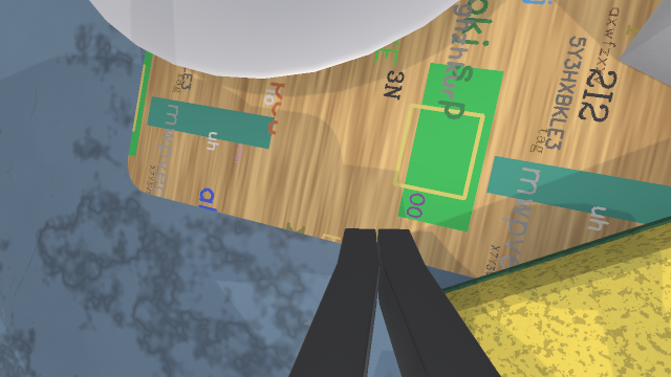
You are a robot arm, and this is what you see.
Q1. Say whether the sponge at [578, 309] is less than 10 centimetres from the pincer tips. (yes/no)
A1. yes

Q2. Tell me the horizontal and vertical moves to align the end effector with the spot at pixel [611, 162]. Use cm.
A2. 8.1 right; 2.3 up

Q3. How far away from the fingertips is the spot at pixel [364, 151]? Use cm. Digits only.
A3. 4.4

